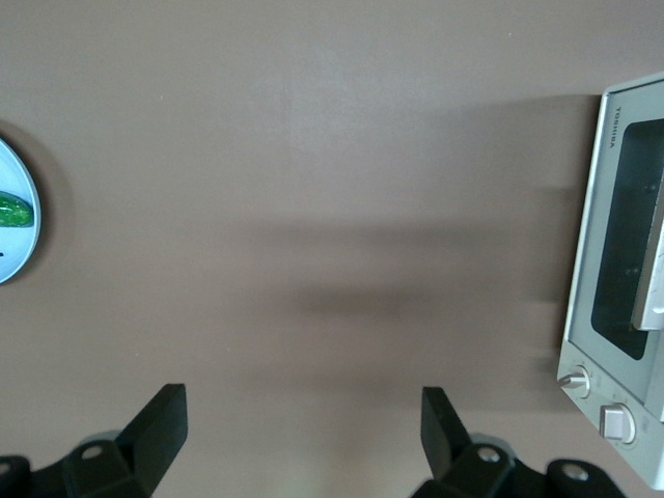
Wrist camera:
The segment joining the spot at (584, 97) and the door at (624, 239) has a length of 0.175 m.
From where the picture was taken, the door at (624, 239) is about 0.432 m away.
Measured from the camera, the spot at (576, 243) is 0.505 m away.
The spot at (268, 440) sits 0.585 m from the camera.
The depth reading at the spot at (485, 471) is 0.089 m.
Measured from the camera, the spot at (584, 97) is 0.469 m away.
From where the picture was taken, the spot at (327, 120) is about 0.488 m away.
